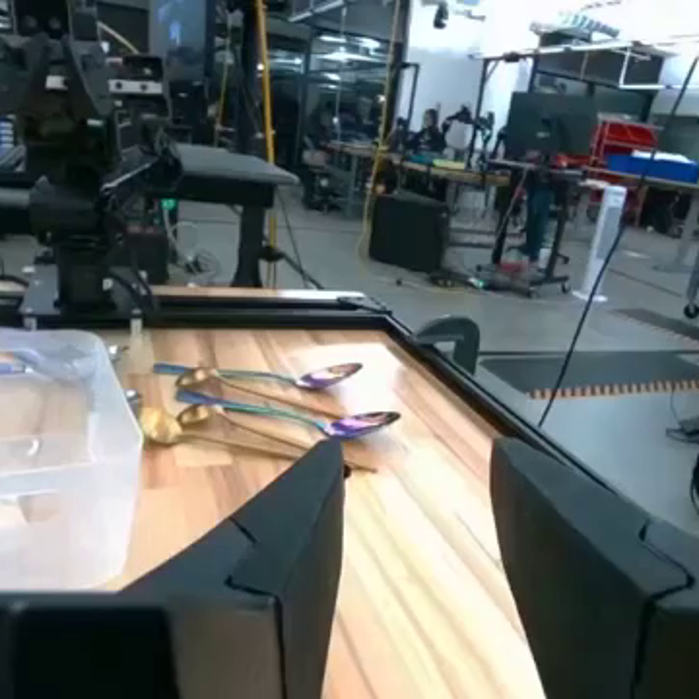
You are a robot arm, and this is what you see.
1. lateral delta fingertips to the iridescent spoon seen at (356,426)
About 22 mm to the left, I think.
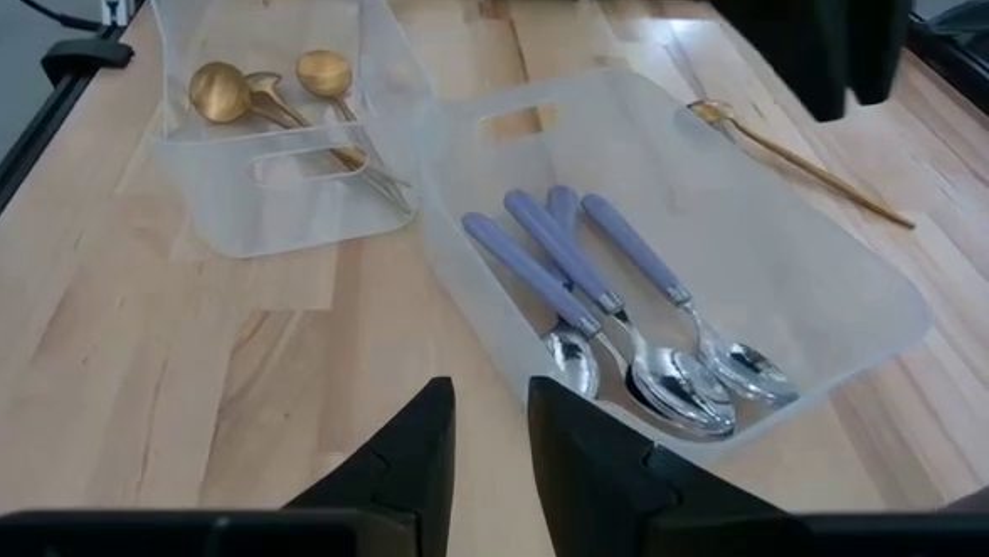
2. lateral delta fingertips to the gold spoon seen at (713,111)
About 205 mm to the right, I think.
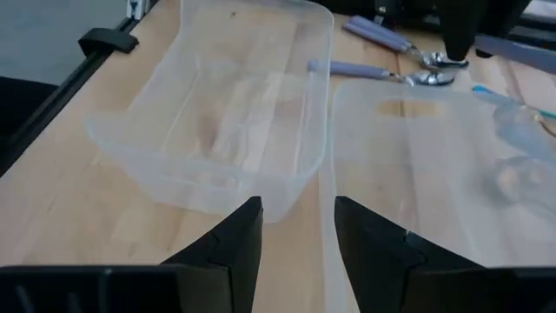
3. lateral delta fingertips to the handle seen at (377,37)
About 128 mm to the right, I think.
